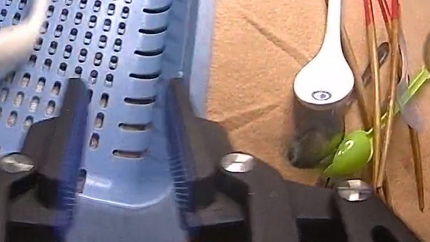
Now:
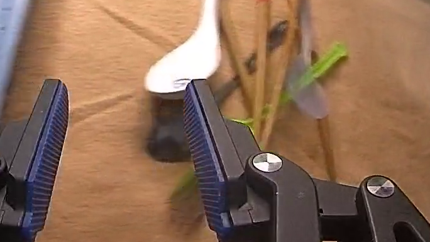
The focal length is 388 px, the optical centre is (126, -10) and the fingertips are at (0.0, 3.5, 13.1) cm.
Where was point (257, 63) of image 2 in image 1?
[370, 79]
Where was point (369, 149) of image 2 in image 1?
out of view
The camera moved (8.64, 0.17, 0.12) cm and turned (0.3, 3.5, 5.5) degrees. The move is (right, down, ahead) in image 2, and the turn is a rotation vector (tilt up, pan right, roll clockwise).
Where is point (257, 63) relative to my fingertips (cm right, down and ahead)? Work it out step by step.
Same point in image 1: (370, 79)
Lens distortion: too large to triangulate
Estimated depth ≈ 26.9 cm
Right of the camera ≈ 9.6 cm
Down from the camera ≈ 5.3 cm
Offset = (right, down, depth) − fingertips = (9.6, 5.3, 26.9) − (0.0, 3.5, 13.1) = (9.6, 1.8, 13.8) cm
Would closing now pinch that exact spot? no
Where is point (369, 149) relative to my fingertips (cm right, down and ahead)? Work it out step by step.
Same point in image 1: out of view, so can't triangulate
Estimated depth ≈ 23.8 cm
Right of the camera ≈ 18.7 cm
Down from the camera ≈ 12.2 cm
Offset = (right, down, depth) − fingertips = (18.7, 12.2, 23.8) − (0.0, 3.5, 13.1) = (18.7, 8.7, 10.7) cm
Would closing now pinch that exact spot? no
